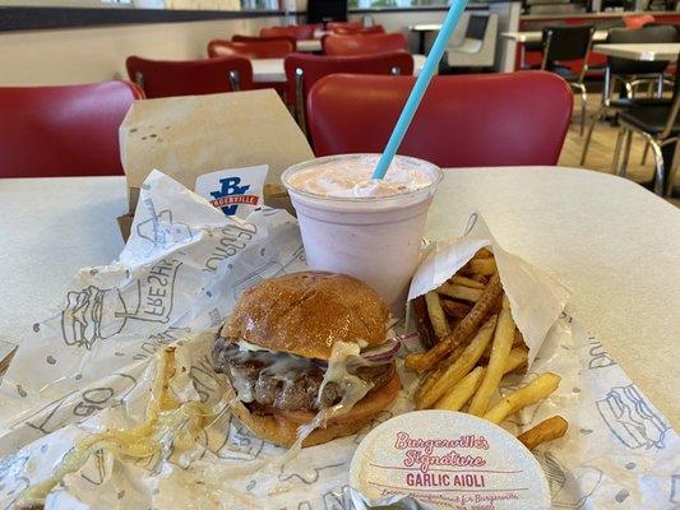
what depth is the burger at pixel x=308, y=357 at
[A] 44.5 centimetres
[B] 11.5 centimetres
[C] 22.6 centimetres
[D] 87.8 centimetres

[A] 44.5 centimetres

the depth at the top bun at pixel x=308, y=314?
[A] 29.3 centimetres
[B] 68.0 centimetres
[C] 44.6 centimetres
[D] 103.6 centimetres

[C] 44.6 centimetres

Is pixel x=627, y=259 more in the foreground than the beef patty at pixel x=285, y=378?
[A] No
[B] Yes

[A] No

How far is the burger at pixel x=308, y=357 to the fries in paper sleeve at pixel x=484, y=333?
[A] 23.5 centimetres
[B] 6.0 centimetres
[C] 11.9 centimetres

[C] 11.9 centimetres

